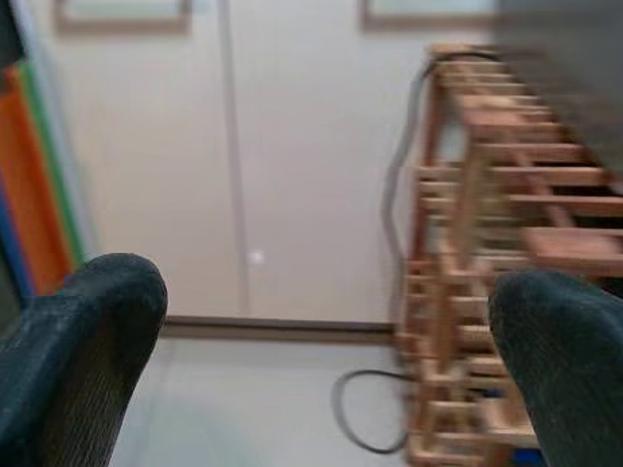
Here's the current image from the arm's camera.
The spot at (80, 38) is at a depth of 77.6 cm.
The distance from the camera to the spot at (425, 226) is 89.7 cm.
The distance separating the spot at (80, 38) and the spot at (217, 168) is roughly 27.9 cm.
